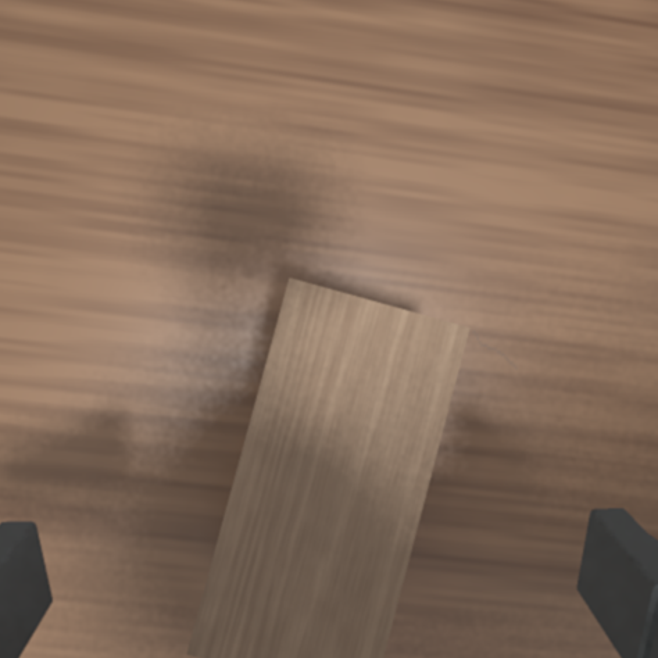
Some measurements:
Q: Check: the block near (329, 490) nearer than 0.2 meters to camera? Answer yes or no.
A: Yes.
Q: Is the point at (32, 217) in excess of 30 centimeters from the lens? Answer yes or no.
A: No.
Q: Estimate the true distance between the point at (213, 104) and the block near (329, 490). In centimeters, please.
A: 12.2 centimeters.
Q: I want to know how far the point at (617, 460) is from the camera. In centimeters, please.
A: 16.6 centimeters.
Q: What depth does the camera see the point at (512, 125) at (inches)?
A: 6.4 inches.
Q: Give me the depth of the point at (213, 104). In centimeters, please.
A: 15.5 centimeters.
